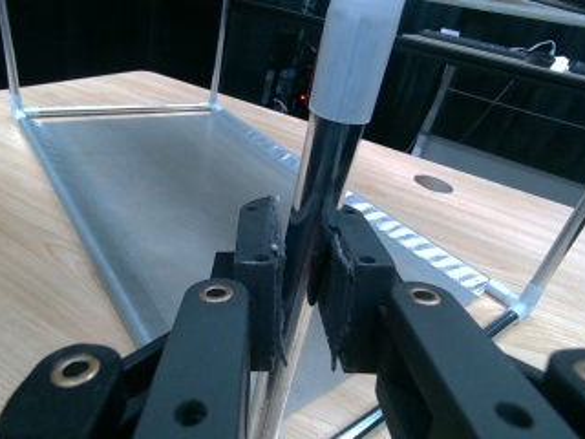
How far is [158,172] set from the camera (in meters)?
0.392

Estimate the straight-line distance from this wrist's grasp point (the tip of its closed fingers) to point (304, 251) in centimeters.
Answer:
2.2

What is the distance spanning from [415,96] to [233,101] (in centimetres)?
135.0

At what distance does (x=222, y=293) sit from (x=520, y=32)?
193.8 cm

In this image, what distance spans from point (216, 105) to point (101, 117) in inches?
6.66

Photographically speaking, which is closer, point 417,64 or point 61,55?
point 61,55

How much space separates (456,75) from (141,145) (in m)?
1.550

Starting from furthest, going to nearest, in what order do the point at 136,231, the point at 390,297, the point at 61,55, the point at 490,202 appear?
the point at 61,55 > the point at 490,202 > the point at 136,231 > the point at 390,297

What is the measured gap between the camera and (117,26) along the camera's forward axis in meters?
1.343

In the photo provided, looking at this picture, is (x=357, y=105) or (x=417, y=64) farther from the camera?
(x=417, y=64)

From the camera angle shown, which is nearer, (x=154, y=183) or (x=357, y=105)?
(x=357, y=105)

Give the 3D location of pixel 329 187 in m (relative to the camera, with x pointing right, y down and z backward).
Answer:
(0.008, -0.007, -0.086)

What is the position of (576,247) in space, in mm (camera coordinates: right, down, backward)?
(300, 30, -440)

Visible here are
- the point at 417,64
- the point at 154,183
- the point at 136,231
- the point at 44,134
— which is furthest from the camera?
the point at 417,64

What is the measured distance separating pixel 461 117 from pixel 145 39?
1.313 metres

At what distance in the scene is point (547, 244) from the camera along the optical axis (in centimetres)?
43.2

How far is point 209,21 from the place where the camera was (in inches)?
63.65

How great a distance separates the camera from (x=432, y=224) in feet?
1.376

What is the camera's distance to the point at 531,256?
0.401 metres

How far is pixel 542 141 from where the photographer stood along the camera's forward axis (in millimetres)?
1723

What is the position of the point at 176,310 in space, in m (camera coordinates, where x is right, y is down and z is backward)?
(-0.073, 0.056, -0.243)

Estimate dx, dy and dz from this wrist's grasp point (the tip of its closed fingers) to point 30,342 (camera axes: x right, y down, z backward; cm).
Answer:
(-14.1, 5.9, -8.8)

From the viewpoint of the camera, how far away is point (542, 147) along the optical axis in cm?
173.2

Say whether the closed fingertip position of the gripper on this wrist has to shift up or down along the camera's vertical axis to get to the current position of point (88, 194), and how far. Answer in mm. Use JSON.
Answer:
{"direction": "up", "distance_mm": 28}

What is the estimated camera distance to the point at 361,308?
0.257 ft

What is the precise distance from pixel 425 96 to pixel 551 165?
1.980ft

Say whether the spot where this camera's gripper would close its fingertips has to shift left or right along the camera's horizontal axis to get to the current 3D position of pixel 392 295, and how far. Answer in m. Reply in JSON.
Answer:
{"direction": "right", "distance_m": 0.017}
